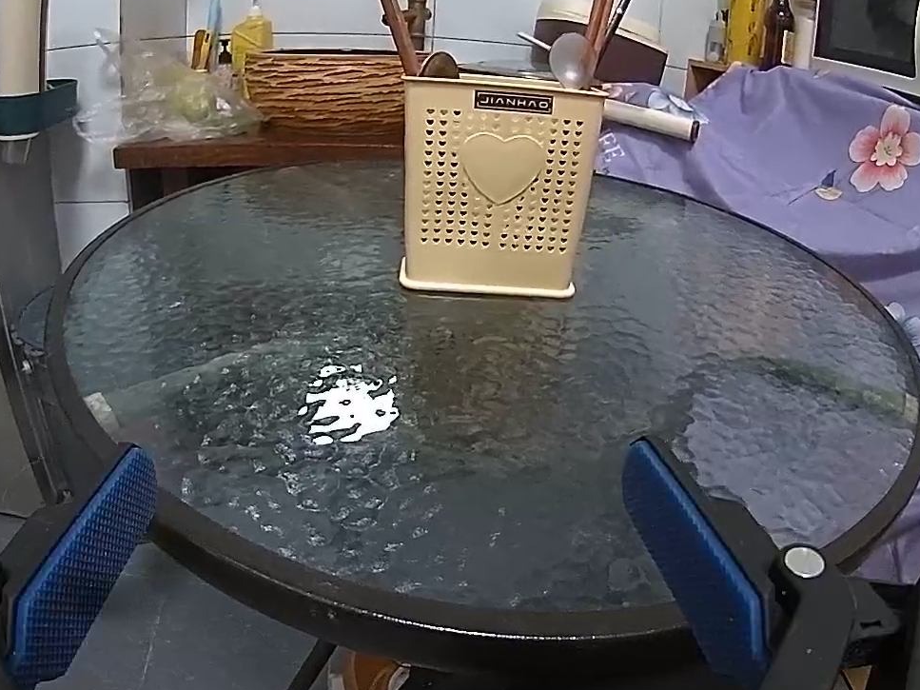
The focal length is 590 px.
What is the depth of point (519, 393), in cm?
32.1
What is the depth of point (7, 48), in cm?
68.5
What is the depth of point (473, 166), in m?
0.40
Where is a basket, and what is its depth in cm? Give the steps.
Pixel: (495, 156)
Edge pixels: (405, 181), (588, 190)
Span in pixels = √((588 − 405)² + (190 − 181)²) = 183 px
True span ≈ 13.2 cm
Distance from the camera = focal length × true span ÷ span in pixels = 590 × 13.2 ÷ 183 = 42.6 cm
